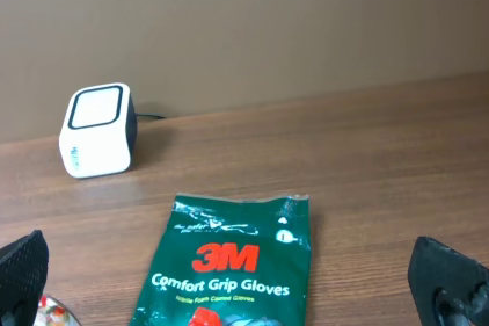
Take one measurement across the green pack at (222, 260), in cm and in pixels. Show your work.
True span ≈ 13.5 cm
Edge pixels: (153, 260), (309, 260)
Apparent span = 309 - 153 = 156 px
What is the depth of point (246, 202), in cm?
37.6
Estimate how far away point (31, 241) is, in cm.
8.8
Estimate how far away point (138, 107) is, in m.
0.635
